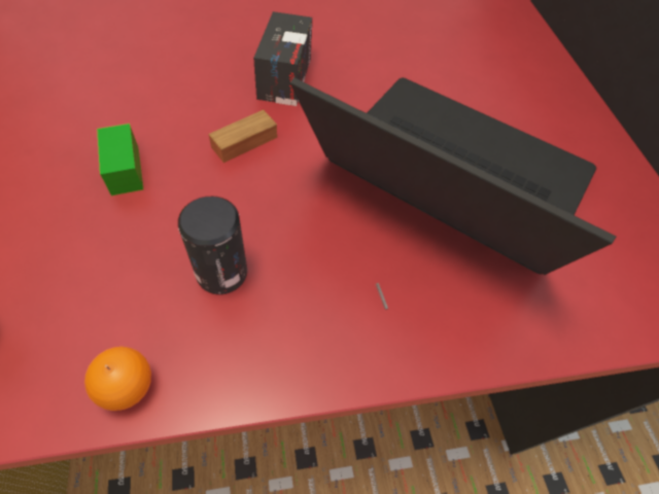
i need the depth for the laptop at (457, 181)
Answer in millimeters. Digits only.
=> 482
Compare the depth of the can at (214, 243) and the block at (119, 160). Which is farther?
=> block
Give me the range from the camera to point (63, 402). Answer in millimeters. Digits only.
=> 488
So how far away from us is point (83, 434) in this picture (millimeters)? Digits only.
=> 473
